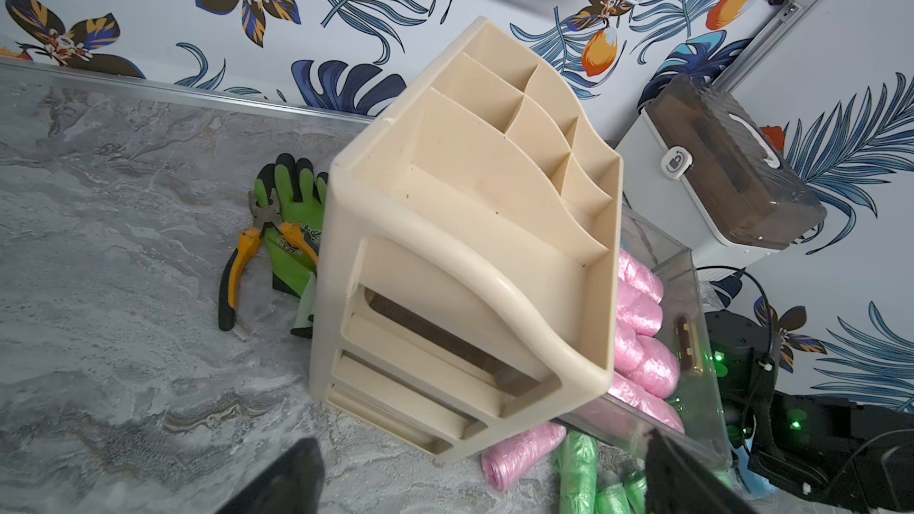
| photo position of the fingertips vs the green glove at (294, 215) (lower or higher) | lower |
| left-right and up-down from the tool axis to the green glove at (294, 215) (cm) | 23 to the left / 6 down |
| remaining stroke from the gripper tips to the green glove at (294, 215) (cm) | 33 |
